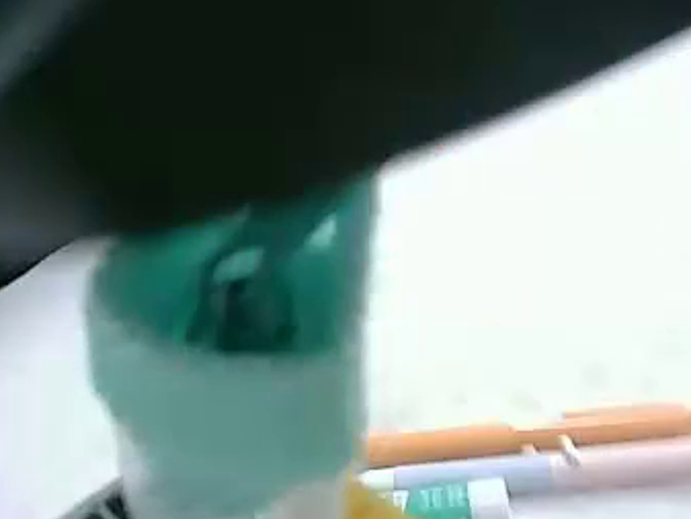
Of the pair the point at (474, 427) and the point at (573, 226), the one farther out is the point at (573, 226).
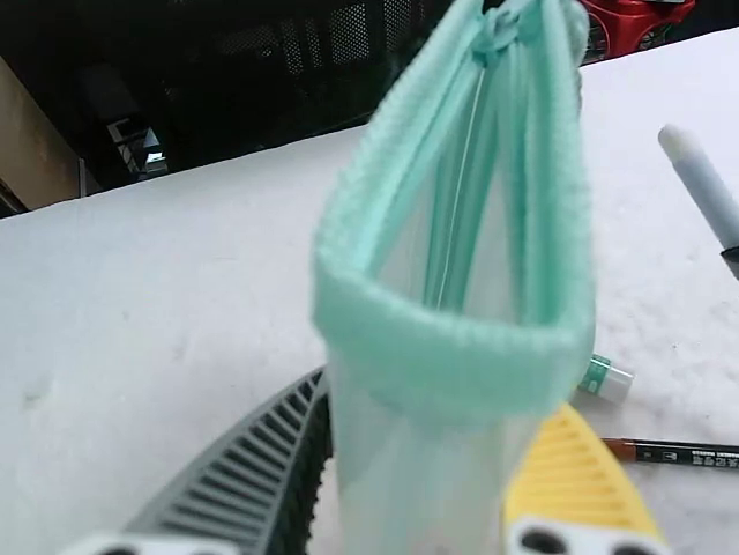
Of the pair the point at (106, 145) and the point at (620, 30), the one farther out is the point at (620, 30).
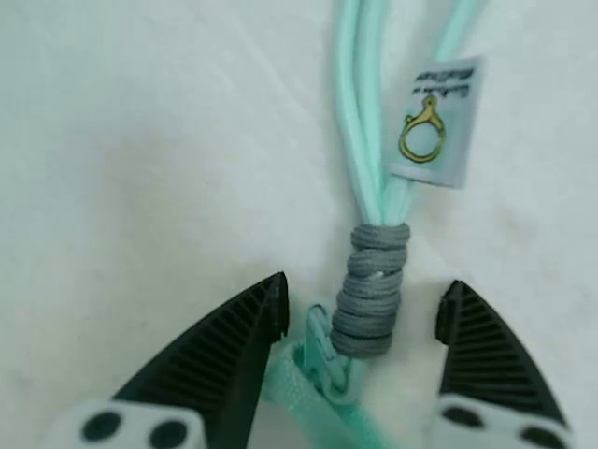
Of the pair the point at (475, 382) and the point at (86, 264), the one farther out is the point at (86, 264).
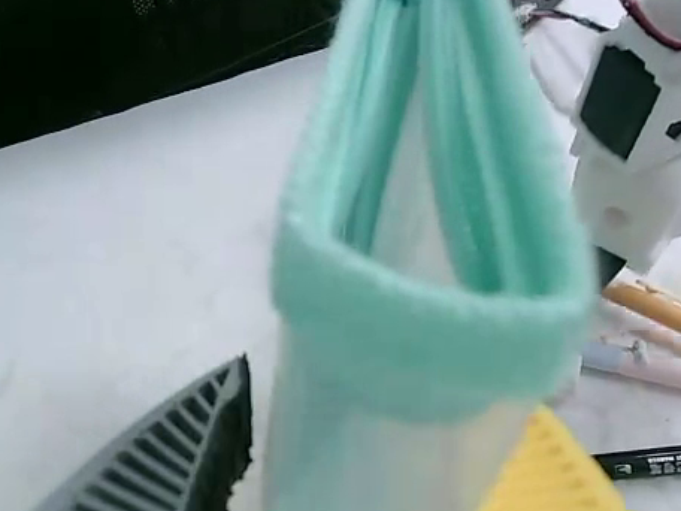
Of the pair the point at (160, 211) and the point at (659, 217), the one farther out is the point at (160, 211).
